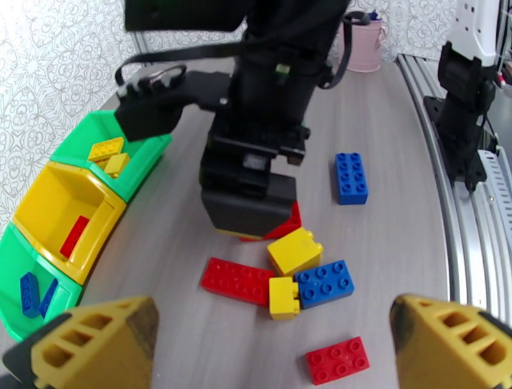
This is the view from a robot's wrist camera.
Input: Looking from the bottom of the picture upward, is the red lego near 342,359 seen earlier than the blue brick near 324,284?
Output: yes
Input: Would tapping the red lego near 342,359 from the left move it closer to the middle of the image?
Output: no
